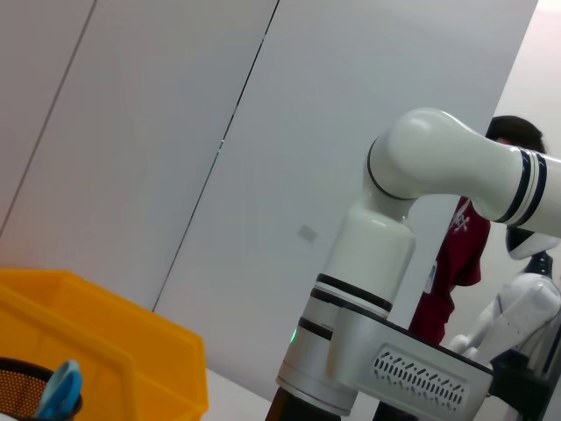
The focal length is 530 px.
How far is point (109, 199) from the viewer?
0.653 metres

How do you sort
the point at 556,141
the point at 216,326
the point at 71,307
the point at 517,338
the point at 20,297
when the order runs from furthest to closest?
1. the point at 556,141
2. the point at 517,338
3. the point at 216,326
4. the point at 71,307
5. the point at 20,297

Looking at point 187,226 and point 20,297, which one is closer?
point 20,297

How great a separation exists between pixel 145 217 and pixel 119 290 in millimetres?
111

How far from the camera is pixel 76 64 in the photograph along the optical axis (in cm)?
52.6

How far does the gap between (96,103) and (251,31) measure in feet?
1.103

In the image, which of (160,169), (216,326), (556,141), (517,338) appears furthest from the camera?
(556,141)

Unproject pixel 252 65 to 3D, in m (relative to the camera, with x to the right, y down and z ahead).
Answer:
(-0.037, -0.238, 0.864)

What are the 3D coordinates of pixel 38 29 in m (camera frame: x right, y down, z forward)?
(-0.206, -0.160, 0.471)

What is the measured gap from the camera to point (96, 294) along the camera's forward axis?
56.7 centimetres

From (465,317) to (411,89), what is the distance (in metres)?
1.463

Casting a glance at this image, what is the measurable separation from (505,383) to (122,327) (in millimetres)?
1452

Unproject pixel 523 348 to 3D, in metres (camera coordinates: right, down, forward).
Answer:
(0.779, 0.426, 1.688)

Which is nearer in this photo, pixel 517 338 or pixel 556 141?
pixel 517 338

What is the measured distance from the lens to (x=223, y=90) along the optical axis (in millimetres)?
818

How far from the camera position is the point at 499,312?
1746mm

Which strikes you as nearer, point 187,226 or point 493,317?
point 187,226

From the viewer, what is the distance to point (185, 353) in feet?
1.747

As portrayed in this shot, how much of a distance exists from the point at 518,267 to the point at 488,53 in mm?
1398

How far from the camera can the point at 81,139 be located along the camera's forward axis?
57.0cm

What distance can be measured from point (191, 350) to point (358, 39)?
55.7cm

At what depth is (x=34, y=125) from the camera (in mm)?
506

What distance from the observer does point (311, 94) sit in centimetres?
85.1
